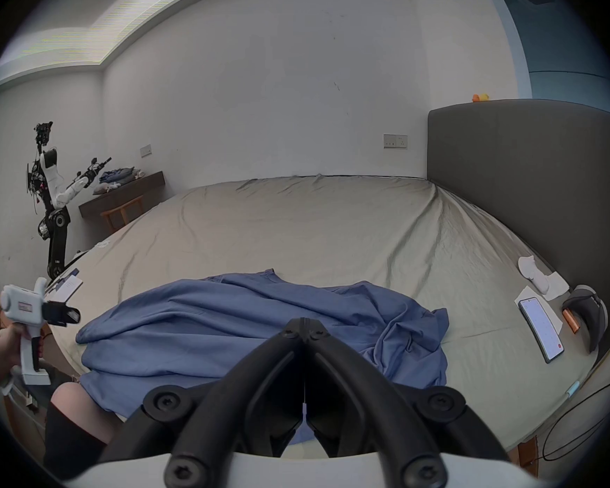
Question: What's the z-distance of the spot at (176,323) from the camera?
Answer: 28.8 cm

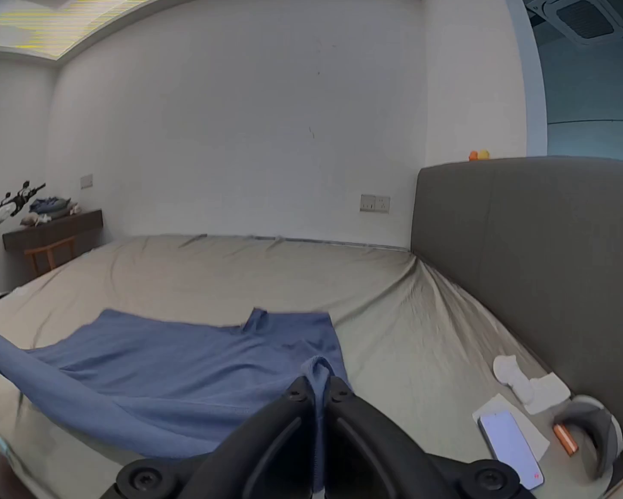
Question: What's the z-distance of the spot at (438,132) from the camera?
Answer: 114.3 cm

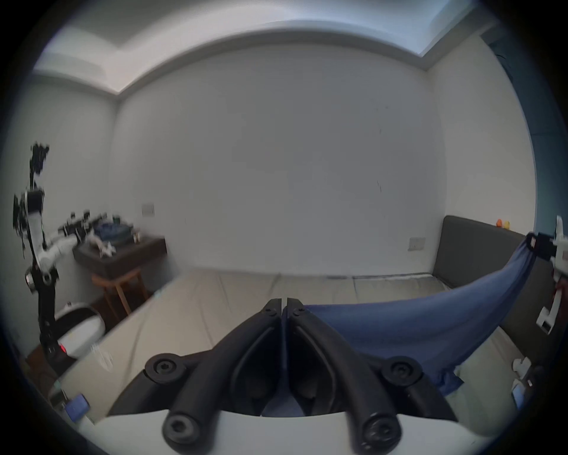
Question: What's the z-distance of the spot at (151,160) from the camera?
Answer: 104.2 cm

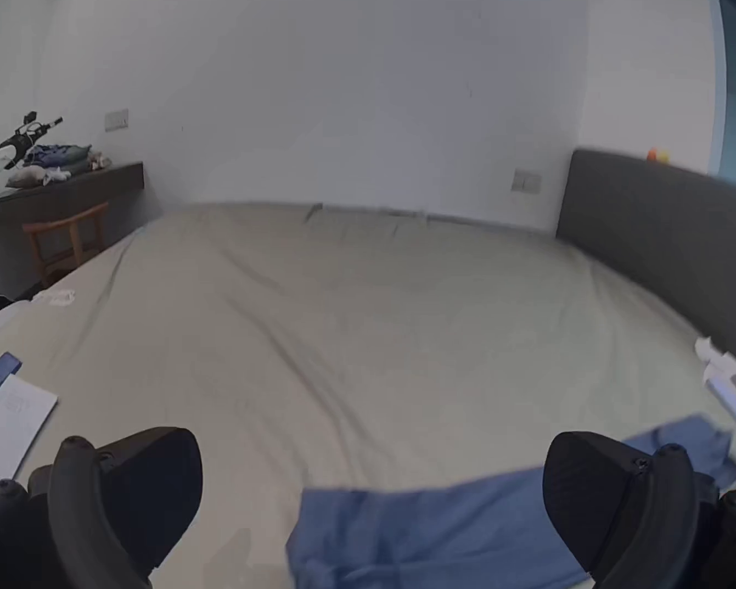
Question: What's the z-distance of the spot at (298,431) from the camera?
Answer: 37.0 cm

